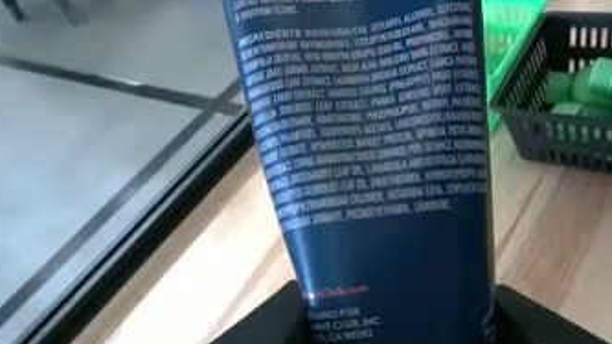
- I'd like to know which is nearer the camera: the surface at x=118, y=65 or the surface at x=276, y=146.
- The surface at x=276, y=146.
- How much is the distance from the dark blue tube at x=368, y=157 to the surface at x=24, y=94, in cm?
- About 306.4 cm.
- Report the depth difference of the surface at x=495, y=85 with respect to the dark blue tube at x=368, y=157. Give it in cm.
- About 29.0 cm.
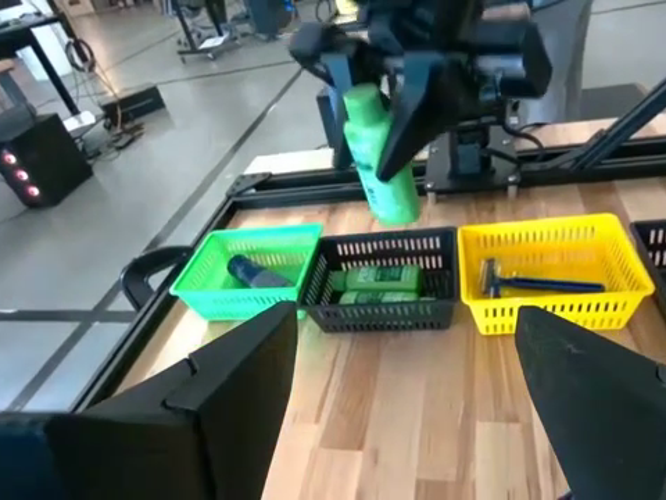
- I'd like to know which is nearer the camera: the green bin at x=246, y=271 or the surface at x=597, y=74.
- The green bin at x=246, y=271.
- How much is the distance from the surface at x=358, y=263 to the bright green mini bottle at x=375, y=149, in cm?
- About 24.5 cm.
- Report the depth difference of the black bin at x=385, y=284 with respect to the bright green mini bottle at x=375, y=149. Give it in cm.
- About 18.5 cm.
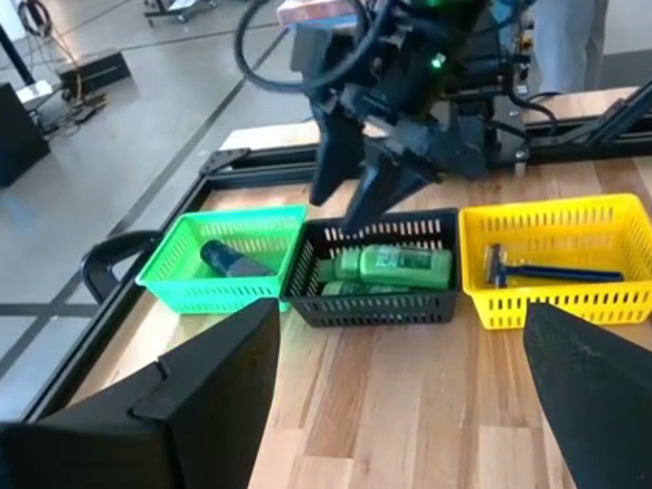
- I'd like to know which is nearer the camera: the surface at x=246, y=433 or the black bin at x=326, y=303.
- The surface at x=246, y=433.
- How much is the distance from the surface at x=354, y=351 to the black bin at x=326, y=303, in cm?
- About 4.9 cm.
- Report the depth difference of the surface at x=280, y=215 with respect to the surface at x=544, y=337. Give it in cm.
- About 44.2 cm.
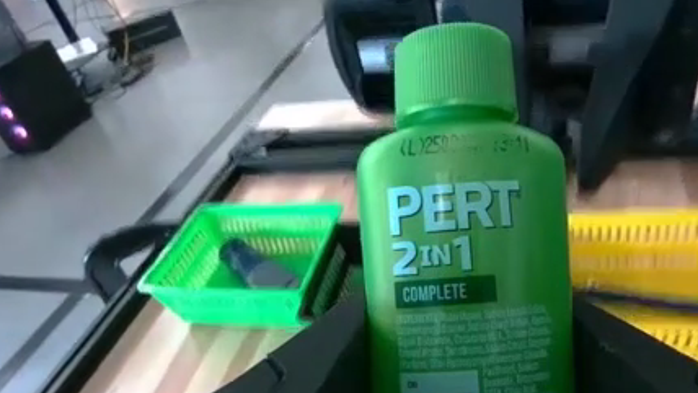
- I'd like to know which is nearer the camera: the bottle at x=462, y=289 or the surface at x=43, y=23.
- The bottle at x=462, y=289.
- How much is the distance from the surface at x=35, y=77 to the bottle at x=462, y=289, in cm?
- About 374.0 cm.
- Report the depth difference of the surface at x=35, y=77 with respect to the surface at x=692, y=248. Give it in cm.
- About 293.3 cm.
